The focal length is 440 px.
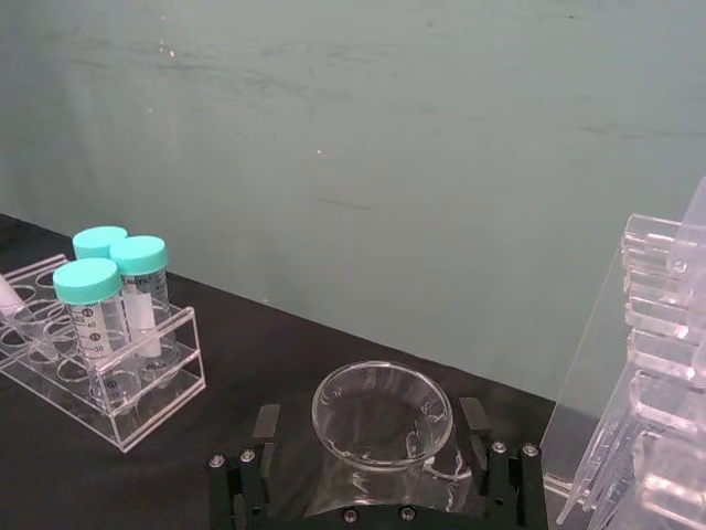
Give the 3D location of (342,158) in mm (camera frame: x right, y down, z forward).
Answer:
(-15, -183, 737)

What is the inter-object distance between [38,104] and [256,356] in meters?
1.039

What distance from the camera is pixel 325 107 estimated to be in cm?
71.0

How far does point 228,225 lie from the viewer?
92.7 centimetres

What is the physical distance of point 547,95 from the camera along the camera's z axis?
1.827 feet

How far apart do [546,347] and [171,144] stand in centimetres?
81.8

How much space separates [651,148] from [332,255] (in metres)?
0.526

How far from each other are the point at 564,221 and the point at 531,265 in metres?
0.087

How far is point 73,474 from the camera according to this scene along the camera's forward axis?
27.0cm

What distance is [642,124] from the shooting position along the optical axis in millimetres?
523

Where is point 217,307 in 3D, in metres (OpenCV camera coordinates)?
(-0.133, 0.041, 0.434)

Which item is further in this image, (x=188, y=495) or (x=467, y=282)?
(x=467, y=282)

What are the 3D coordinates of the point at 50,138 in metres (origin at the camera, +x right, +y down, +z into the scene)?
(-0.746, -0.317, 1.065)

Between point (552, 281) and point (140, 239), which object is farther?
point (552, 281)

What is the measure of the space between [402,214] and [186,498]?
0.557 meters

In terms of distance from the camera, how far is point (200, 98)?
813 mm

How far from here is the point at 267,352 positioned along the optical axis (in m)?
0.380

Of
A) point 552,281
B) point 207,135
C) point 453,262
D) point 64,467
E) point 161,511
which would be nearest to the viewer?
point 161,511

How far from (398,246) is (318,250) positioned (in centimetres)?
17.0

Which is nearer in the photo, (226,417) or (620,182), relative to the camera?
(226,417)

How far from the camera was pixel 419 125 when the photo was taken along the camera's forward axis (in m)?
0.653

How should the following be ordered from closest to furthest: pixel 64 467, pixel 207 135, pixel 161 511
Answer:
pixel 161 511 → pixel 64 467 → pixel 207 135

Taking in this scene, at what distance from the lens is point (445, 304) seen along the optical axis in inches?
30.70
